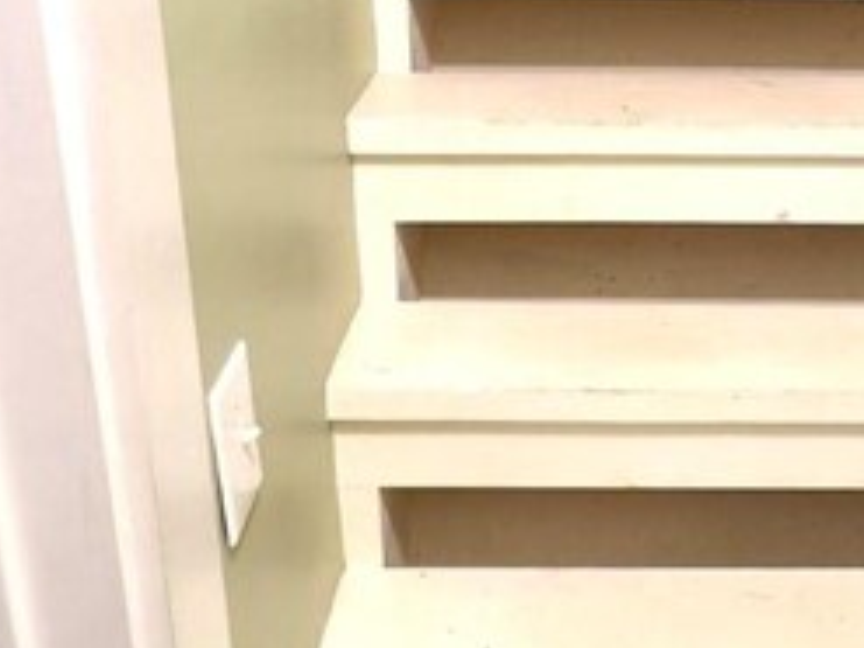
The longest measurement of the white outlet cover at column 236, row 439 is around 122 millimeters.
The distance between the lens and the white outlet cover at column 236, row 439 is 933 millimeters.
